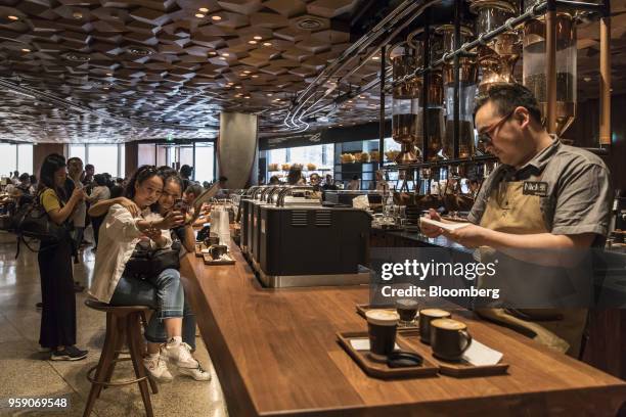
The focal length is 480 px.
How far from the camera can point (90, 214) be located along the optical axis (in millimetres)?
2592

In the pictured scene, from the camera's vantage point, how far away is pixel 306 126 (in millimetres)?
14977

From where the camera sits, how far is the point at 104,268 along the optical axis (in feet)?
8.30

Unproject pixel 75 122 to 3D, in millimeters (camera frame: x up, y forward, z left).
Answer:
(2625, 14531, 7223)

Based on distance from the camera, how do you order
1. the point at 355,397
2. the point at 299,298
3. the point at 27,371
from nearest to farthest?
the point at 355,397 → the point at 299,298 → the point at 27,371

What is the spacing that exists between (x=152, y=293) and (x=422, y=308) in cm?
170

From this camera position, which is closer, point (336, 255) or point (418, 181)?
point (336, 255)

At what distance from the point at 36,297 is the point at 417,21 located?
487 cm

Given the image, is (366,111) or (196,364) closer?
(196,364)

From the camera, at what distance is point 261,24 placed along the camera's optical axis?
5.51m

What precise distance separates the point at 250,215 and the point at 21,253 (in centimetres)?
772

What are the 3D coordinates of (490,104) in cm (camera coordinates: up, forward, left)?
(34, 156, -58)

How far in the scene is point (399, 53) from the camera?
3.23m

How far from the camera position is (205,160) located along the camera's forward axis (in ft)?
70.1

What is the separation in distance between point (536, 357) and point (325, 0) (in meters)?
4.38

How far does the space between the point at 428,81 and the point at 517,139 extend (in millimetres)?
1256

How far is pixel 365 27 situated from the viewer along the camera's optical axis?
5.45 meters

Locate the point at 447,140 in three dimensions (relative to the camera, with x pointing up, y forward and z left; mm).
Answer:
(349, 2453, -690)

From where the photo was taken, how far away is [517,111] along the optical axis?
1.52 metres

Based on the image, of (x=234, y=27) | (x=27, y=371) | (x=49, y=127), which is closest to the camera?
(x=27, y=371)

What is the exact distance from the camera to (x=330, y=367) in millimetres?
1059

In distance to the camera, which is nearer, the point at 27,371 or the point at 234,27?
the point at 27,371

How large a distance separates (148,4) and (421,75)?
11.2 ft
